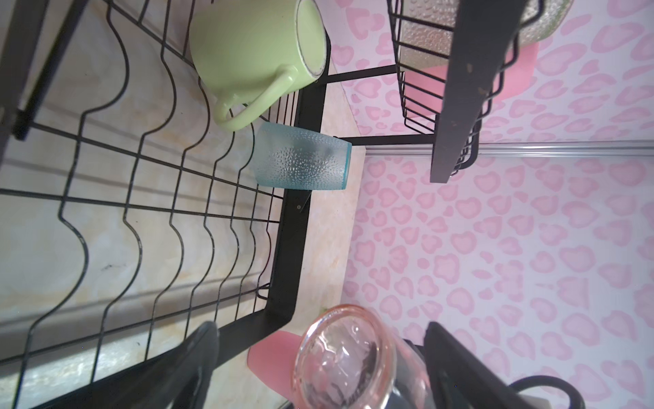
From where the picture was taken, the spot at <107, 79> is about 0.17 meters away.
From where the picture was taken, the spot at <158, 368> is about 0.07 meters away.
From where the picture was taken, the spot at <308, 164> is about 0.27 meters away.
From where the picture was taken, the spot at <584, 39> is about 0.43 meters away.
